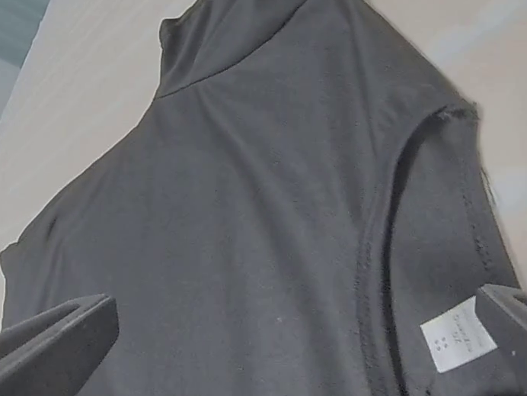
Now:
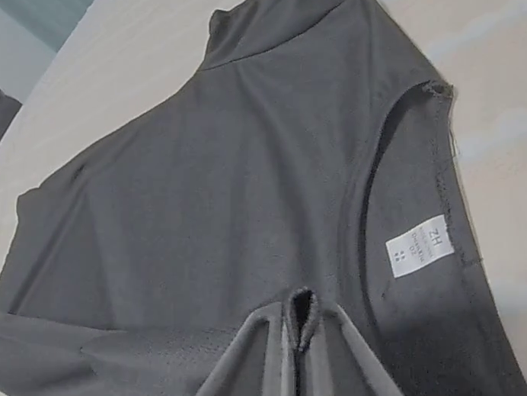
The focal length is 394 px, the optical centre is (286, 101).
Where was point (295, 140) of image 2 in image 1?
[283, 190]
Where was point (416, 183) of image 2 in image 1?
[447, 244]
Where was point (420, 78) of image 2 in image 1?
[434, 102]
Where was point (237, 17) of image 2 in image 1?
[190, 26]
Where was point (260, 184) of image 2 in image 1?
[249, 247]
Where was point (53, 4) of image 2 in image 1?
[10, 20]
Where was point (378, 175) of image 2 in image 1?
[397, 236]
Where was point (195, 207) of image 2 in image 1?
[180, 274]
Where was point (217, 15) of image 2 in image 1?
[166, 26]
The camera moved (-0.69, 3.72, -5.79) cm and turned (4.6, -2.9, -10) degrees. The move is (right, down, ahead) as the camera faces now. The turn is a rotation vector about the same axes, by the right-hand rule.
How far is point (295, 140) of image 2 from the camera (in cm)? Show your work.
Same point in image 1: (283, 190)
Lens distortion: small
Without the rotation = (283, 190) rotated by (-4.6, 2.9, 10) degrees = (284, 224)
Parallax in y = 224 - 140 = 84 px
Pixels from centre = 224 - 101 = 123 px
Depth = (focal length × move down - pixels from centre × move ahead) / parallax = (394 × 3.72 - 123 × (-5.79)) / 84 = (1465.68 - (-712.17)) / 84 = 2177.85 / 84 = 25.9 cm
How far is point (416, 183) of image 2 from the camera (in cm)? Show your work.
Same point in image 1: (447, 244)
Lens distortion: too large to triangulate
Estimated depth ≈ 19.2 cm
